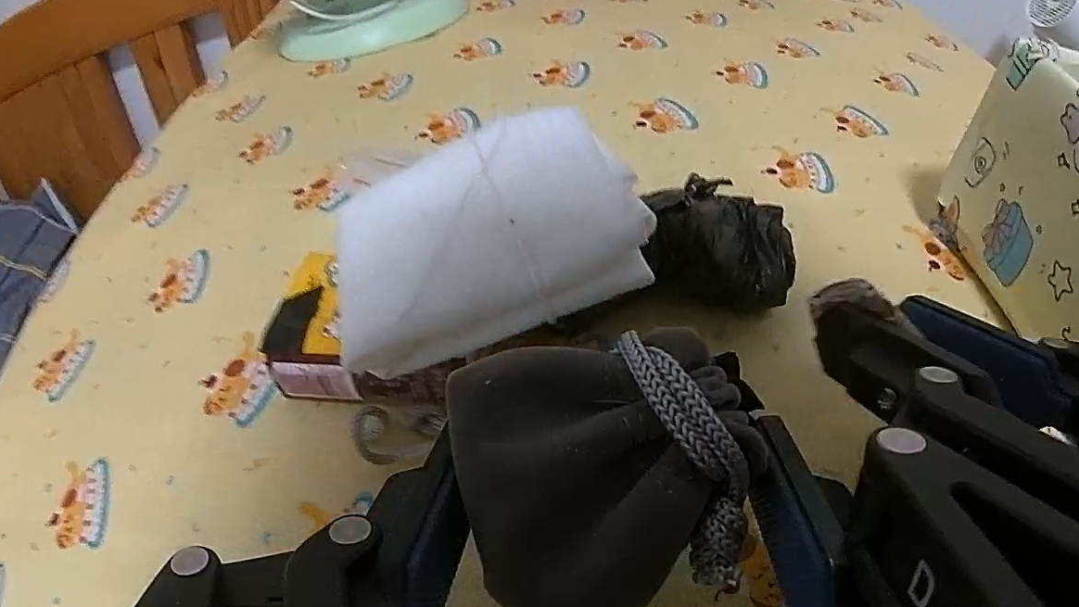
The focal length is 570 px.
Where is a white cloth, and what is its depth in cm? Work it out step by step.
Location: (521, 225)
Edge pixels: (337, 291), (635, 179)
Span in pixels = √((635 − 337)² + (291 − 179)²) = 318 px
True span ≈ 9.0 cm
Depth = focal length × true span / span in pixels = 570 × 9.0 / 318 = 16.1 cm
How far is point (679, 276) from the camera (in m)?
0.189
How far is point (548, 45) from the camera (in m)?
0.387
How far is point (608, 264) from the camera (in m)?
0.149
